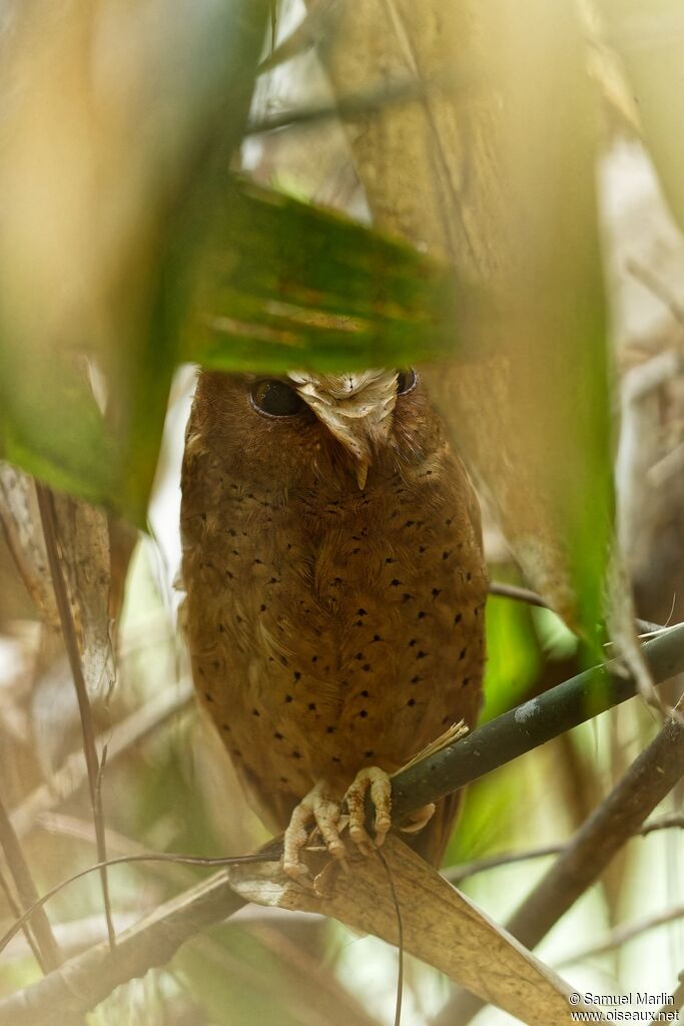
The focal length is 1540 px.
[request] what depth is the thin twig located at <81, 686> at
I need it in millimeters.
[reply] 454 mm
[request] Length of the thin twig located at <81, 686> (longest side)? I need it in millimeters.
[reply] 135 mm
